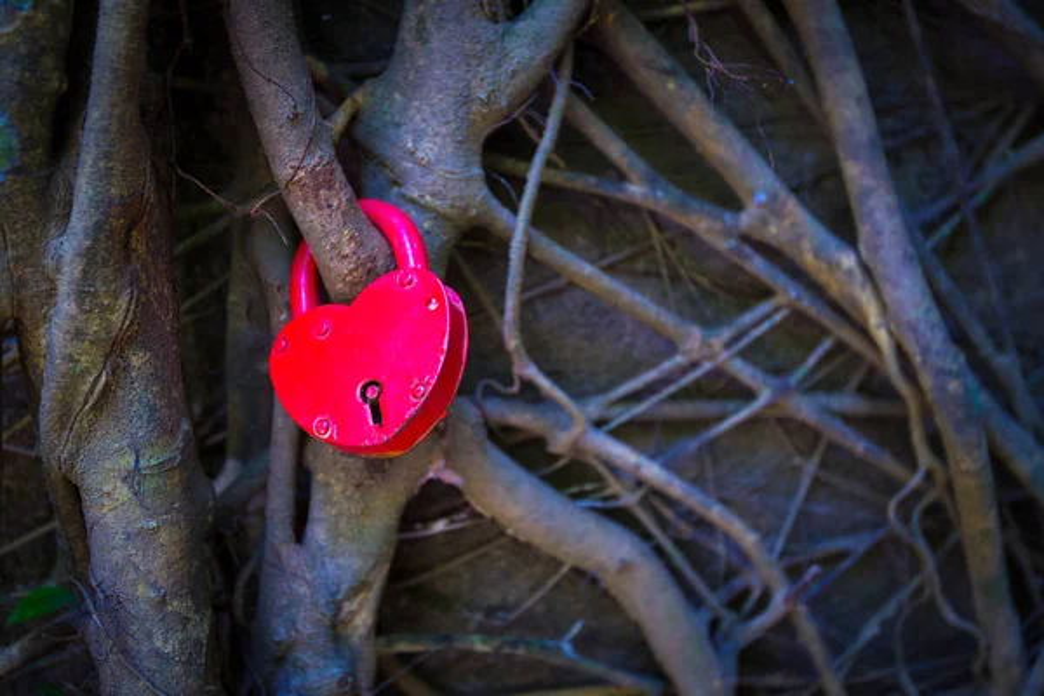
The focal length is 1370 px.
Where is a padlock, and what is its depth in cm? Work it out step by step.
Pixel: (373, 350)
Edges: (338, 448), (414, 227)
Apparent span = √((414 − 338)² + (448 − 227)²) = 234 px
Real span ≈ 5.8 cm
Distance from the camera = focal length × real span ÷ apparent span = 1370 × 5.8 ÷ 234 = 34.0 cm
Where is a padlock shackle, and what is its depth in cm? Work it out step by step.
Pixel: (385, 227)
Edges: (291, 287), (414, 225)
Apparent span = √((414 − 291)² + (287 − 225)²) = 138 px
Real span ≈ 3.7 cm
Distance from the camera = focal length × real span ÷ apparent span = 1370 × 3.7 ÷ 138 = 36.7 cm
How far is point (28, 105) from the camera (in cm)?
33.2
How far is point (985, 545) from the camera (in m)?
0.464
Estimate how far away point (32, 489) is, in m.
0.431
